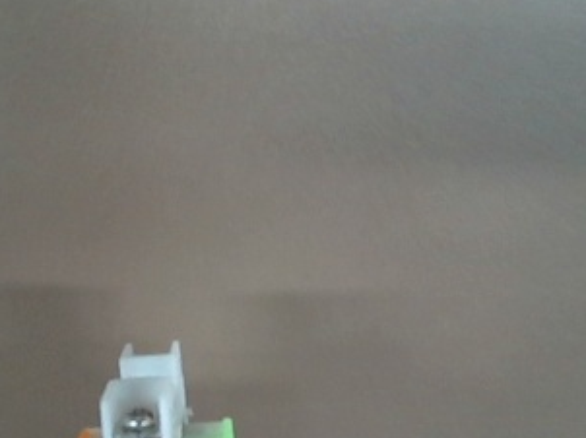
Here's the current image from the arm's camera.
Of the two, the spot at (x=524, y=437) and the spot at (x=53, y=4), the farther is the spot at (x=524, y=437).
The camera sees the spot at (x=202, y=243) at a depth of 7.0 inches.
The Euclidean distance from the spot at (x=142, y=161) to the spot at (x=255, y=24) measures 1.5 inches.
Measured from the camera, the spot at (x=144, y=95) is 6.5 inches away.
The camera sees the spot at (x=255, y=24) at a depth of 6.5 inches.
